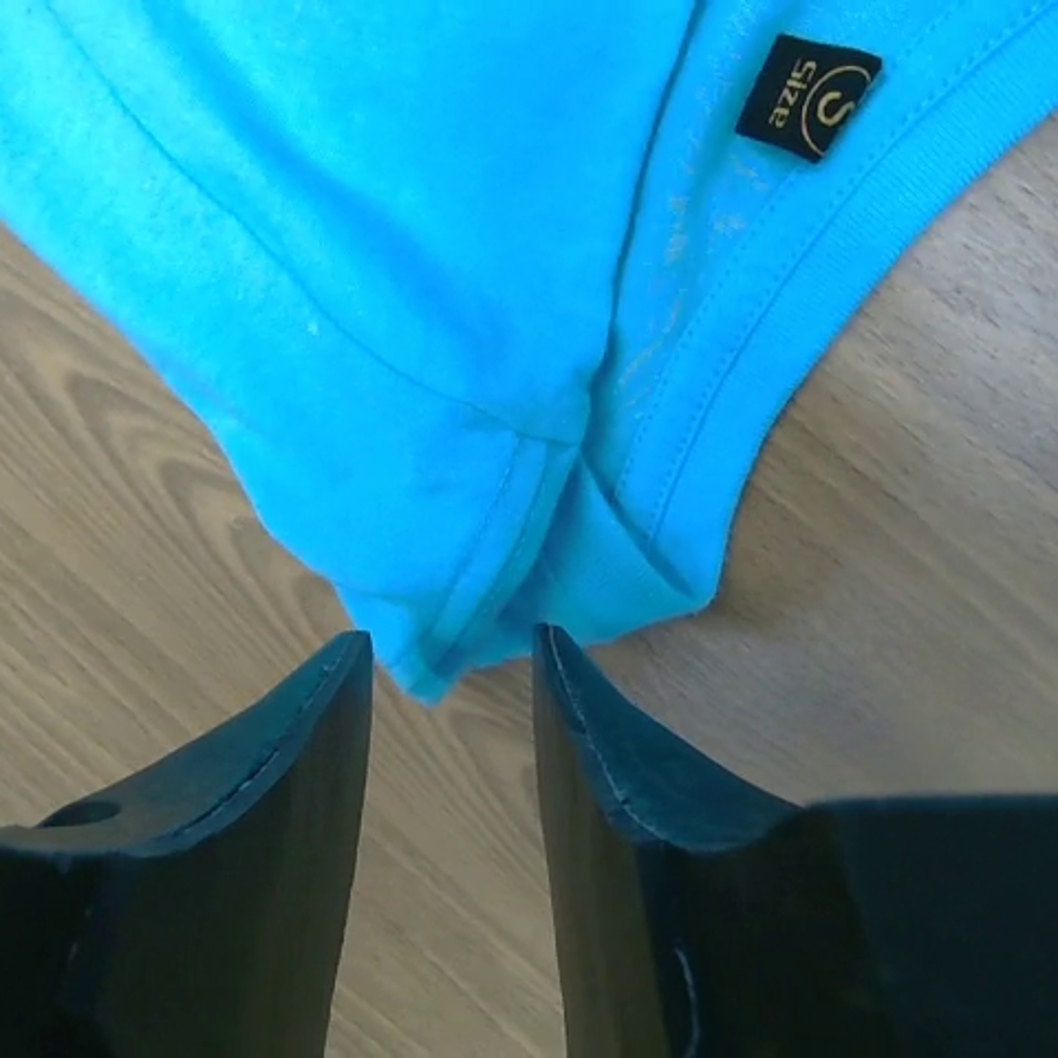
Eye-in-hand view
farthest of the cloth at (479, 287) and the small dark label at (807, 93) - the cloth
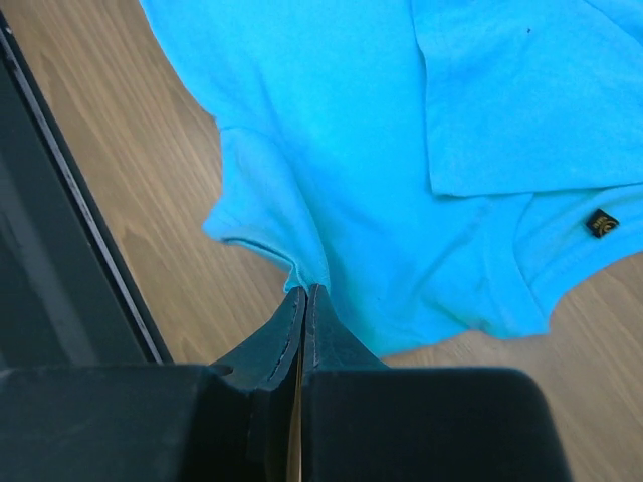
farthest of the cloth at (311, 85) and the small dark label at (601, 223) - the cloth
